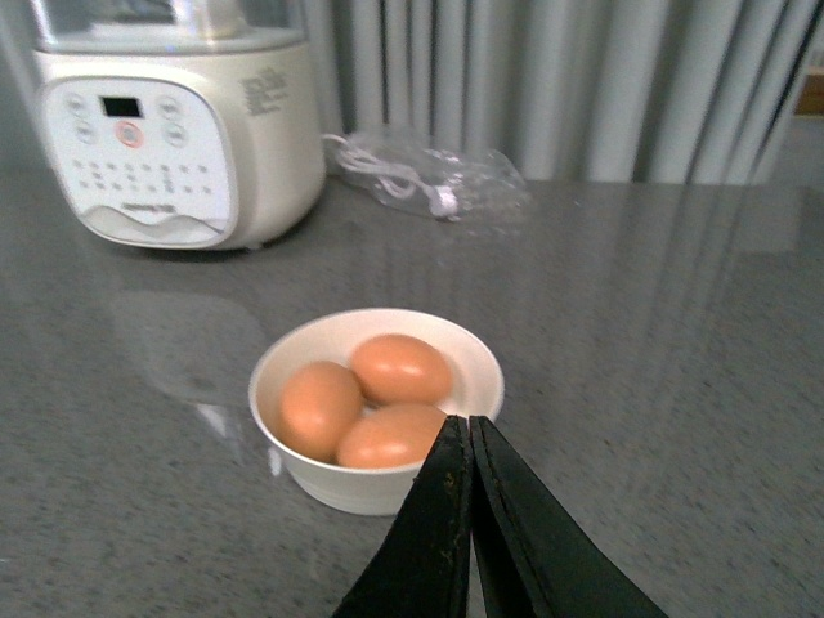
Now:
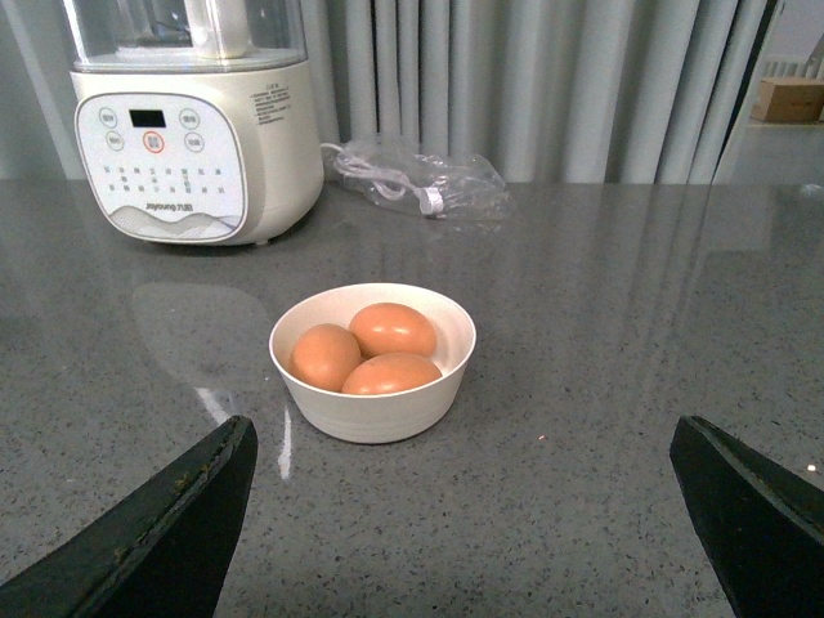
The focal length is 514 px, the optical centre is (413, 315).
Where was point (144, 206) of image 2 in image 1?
[121, 206]
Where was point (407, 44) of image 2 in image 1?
[419, 25]
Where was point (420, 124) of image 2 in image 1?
[431, 114]
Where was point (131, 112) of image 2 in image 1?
[104, 99]
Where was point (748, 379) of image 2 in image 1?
[822, 431]
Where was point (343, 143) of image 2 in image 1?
[346, 134]
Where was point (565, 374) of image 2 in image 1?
[603, 420]
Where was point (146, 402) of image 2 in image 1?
[107, 449]
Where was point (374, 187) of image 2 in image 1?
[380, 184]
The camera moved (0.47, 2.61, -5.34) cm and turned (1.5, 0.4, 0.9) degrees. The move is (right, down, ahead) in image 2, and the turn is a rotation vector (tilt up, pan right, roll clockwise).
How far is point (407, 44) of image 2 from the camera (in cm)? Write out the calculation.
Match in image 1: (419, 25)
Lens distortion: small
Without the rotation = (419, 25) rotated by (-1.5, -0.4, -0.9) degrees = (411, 42)
Parallax in x = 411 - 407 = 4 px, too small to triangulate
Depth by eye ≈ 64.4 cm
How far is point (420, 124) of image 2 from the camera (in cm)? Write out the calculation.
Match in image 1: (431, 114)
Lens distortion: small
Without the rotation = (431, 114) rotated by (-1.5, -0.4, -0.9) degrees = (424, 129)
Parallax in y = 129 - 124 = 5 px, too small to triangulate
Depth by eye ≈ 71.4 cm
